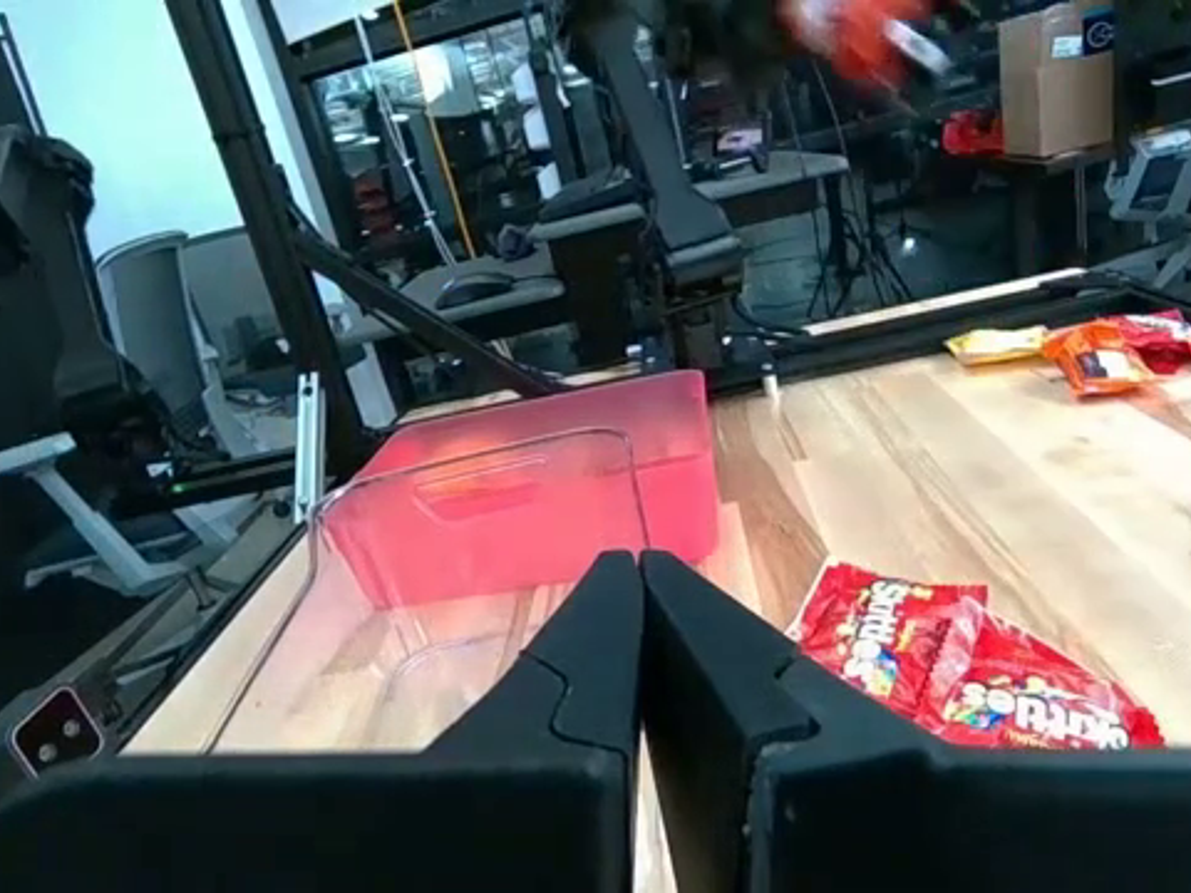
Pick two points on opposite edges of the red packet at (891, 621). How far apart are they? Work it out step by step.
Real span ≈ 6.3 cm
Opposite edges: (819, 580), (940, 649)
Span in the image = √((940 − 819)² + (649 − 580)²) = 139 px
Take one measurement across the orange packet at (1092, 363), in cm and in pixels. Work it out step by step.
Real span ≈ 5.1 cm
Opposite edges: (1068, 381), (1125, 341)
Span in the image = √((1125 − 1068)² + (381 − 341)²) = 70 px
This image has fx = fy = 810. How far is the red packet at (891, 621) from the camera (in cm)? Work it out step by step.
Depth = focal length × real span ÷ span in the image = 810 × 6.3 ÷ 139 = 36.7 cm
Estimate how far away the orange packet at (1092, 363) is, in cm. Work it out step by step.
Depth = focal length × real span ÷ span in the image = 810 × 5.1 ÷ 70 = 59.0 cm
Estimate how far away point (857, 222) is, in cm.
340.5
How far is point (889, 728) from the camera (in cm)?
6.0
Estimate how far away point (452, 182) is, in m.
3.566
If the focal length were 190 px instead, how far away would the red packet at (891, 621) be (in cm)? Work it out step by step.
Depth = focal length × real span ÷ span in the image = 190 × 6.3 ÷ 139 = 8.6 cm
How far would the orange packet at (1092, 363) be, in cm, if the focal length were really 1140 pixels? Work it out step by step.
Depth = focal length × real span ÷ span in the image = 1140 × 5.1 ÷ 70 = 83.1 cm
